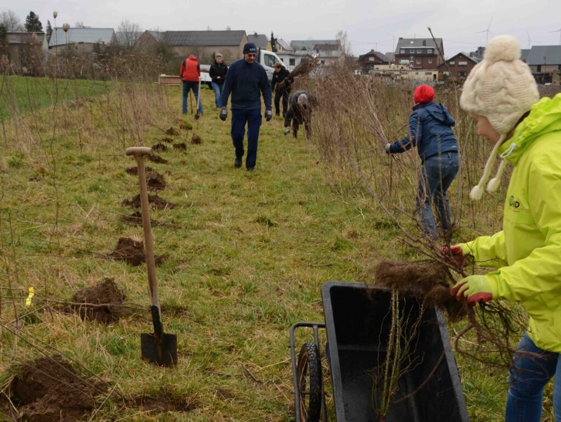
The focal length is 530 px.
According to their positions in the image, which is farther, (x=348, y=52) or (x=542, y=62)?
(x=542, y=62)

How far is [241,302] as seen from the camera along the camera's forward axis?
389cm

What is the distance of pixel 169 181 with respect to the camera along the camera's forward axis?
24.6 feet

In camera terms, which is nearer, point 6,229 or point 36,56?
point 6,229

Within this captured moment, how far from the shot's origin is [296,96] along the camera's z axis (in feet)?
34.8

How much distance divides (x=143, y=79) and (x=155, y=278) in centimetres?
1079

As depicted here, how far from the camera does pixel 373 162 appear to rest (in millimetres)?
8492

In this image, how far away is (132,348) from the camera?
308cm

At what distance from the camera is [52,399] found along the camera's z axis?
2467mm

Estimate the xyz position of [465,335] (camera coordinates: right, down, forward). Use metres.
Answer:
(1.21, 0.81, 3.46)

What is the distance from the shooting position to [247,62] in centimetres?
816

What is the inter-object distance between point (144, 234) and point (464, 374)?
6.59 ft

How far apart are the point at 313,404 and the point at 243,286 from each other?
180 centimetres

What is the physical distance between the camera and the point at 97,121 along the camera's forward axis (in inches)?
416

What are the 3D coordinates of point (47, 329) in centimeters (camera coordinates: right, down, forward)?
(-138, 70, 314)

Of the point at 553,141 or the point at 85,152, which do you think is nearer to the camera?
the point at 553,141

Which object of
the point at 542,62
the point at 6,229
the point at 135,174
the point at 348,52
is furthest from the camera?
the point at 542,62

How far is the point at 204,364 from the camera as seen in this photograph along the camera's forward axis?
3.04 metres

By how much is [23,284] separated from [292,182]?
4622 mm

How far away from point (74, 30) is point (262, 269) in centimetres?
6874

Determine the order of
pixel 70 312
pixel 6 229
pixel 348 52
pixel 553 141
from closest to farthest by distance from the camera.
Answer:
pixel 553 141 → pixel 70 312 → pixel 6 229 → pixel 348 52

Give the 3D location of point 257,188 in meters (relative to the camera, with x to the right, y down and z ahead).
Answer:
(-0.32, -0.32, 7.46)

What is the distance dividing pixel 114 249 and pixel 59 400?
7.74 feet
